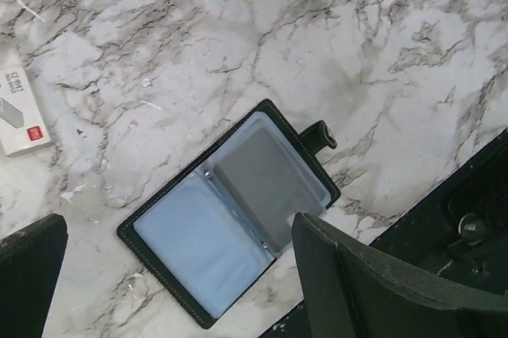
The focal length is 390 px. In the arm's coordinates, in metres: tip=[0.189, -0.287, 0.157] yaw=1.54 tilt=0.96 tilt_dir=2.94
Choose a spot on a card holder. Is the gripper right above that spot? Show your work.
Card holder: pixel (205, 233)
Spot straight below the gripper: (143, 211)
Offset right in the picture ≈ 0.047 m
Offset up in the picture ≈ -0.017 m
Picture right, in the arm's axes = (cos(yaw), sin(yaw)) = (cos(1.54), sin(1.54)) = (0.031, 1.000)
Picture up, in the arm's axes = (-sin(yaw), cos(yaw)) = (-1.000, 0.031)
Move = offset right × picture right + offset up × picture up = 0.047 × (0.031, 1.000) + (-0.017) × (-1.000, 0.031) = (0.018, 0.046) m
Goal = tip + move = (0.189, -0.287) + (0.018, 0.046) = (0.207, -0.241) m
Distance to move = √(0.018² + 0.046²) = 0.049 m
Lined up (within 0.02 m)? 0.049 ≥ 0.02, so no
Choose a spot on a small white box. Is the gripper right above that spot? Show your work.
Small white box: pixel (4, 85)
Spot straight below the gripper: (143, 211)
Offset right in the picture ≈ -0.092 m
Offset up in the picture ≈ 0.082 m
Picture right, in the arm's axes = (cos(yaw), sin(yaw)) = (cos(1.54), sin(1.54)) = (0.031, 1.000)
Picture up, in the arm's axes = (-sin(yaw), cos(yaw)) = (-1.000, 0.031)
Move = offset right × picture right + offset up × picture up = -0.092 × (0.031, 1.000) + 0.082 × (-1.000, 0.031) = (-0.085, -0.089) m
Goal = tip + move = (0.189, -0.287) + (-0.085, -0.089) = (0.104, -0.376) m
Distance to move = √((-0.085)² + (-0.089)²) = 0.123 m
Lined up (within 0.02 m)? 0.123 ≥ 0.02, so no
